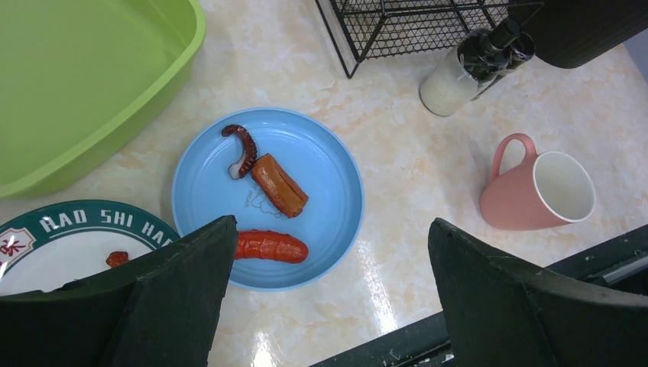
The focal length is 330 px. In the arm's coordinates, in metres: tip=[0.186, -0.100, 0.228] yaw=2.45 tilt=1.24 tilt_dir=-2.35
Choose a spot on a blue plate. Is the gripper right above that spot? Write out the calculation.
Blue plate: at (330, 172)
Where the gripper would land: (279, 270)
Offset right in the picture ≈ 0.055 m
Offset up in the picture ≈ 0.114 m
Picture right, in the arm's axes = (cos(yaw), sin(yaw)) = (cos(2.45), sin(2.45)) = (-0.770, 0.638)
Picture up, in the arm's axes = (-sin(yaw), cos(yaw)) = (-0.638, -0.770)
Move = offset right * picture right + offset up * picture up = 0.055 * (-0.770, 0.638) + 0.114 * (-0.638, -0.770) = (-0.115, -0.053) m
New position = tip + move = (0.186, -0.100) + (-0.115, -0.053) = (0.071, -0.153) m
Distance to move = sqrt((-0.115)^2 + (-0.053)^2) = 0.127 m
Lined up (within 0.02 m)? 0.127 >= 0.02, so no
